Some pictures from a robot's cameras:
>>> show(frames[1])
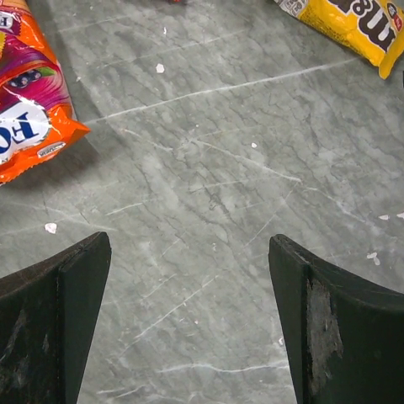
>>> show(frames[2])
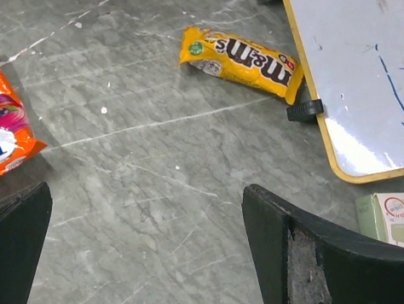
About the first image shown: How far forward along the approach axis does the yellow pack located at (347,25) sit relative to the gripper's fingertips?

approx. 15.5 cm

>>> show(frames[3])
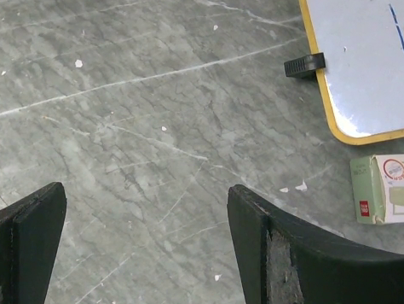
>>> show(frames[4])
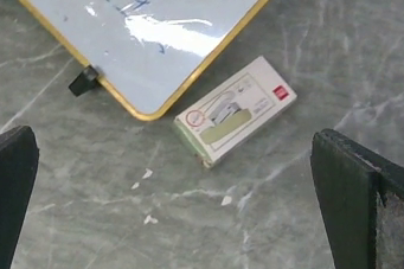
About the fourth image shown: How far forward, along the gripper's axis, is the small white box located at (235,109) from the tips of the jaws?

approx. 17.1 cm

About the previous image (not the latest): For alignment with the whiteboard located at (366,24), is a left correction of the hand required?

no

